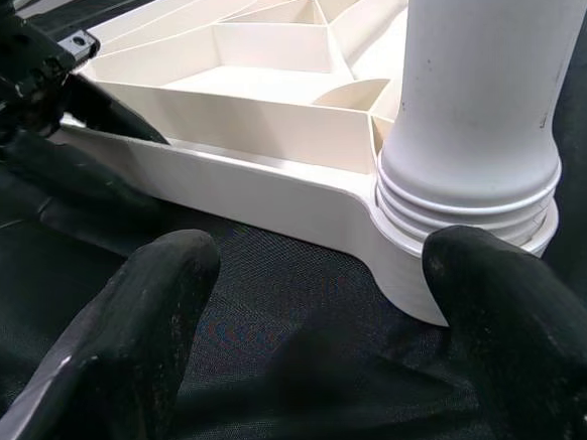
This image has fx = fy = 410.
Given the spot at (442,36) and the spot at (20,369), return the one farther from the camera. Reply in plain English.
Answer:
Of the spot at (442,36) and the spot at (20,369), the more distant from the viewpoint is the spot at (20,369).
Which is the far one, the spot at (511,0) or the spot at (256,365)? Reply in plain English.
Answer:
Between the spot at (256,365) and the spot at (511,0), the one that lies farther from the camera is the spot at (256,365).
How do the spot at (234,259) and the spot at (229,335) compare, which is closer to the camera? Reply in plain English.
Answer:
Looking at the spot at (234,259) and the spot at (229,335), what sits nearer the lens is the spot at (229,335).
